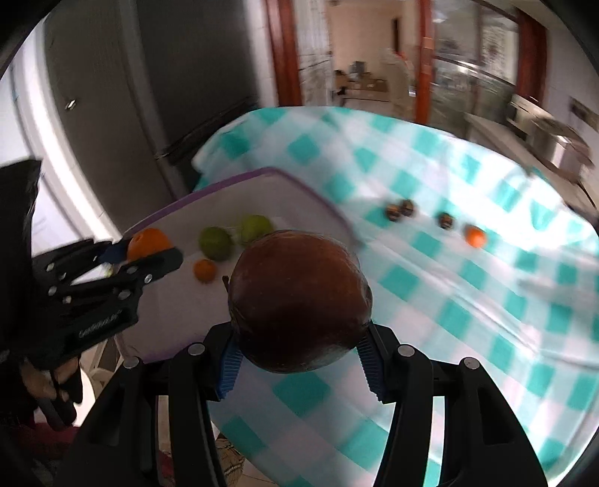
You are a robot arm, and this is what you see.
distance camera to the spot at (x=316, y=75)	176.2 centimeters
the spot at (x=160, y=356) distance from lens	28.0 centimeters
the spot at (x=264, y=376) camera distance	26.8 centimeters
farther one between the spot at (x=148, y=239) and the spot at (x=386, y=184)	The spot at (x=386, y=184)
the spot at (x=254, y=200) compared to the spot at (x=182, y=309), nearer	The spot at (x=182, y=309)
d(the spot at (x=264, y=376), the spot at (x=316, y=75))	238.5 centimeters
